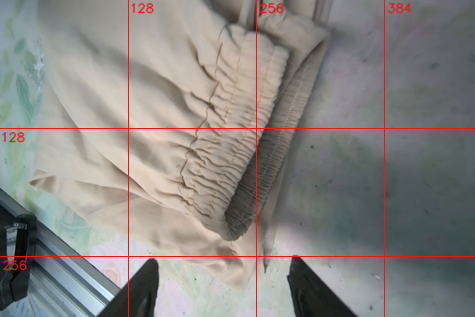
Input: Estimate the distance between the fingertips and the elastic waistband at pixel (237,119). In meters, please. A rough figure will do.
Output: about 0.08 m
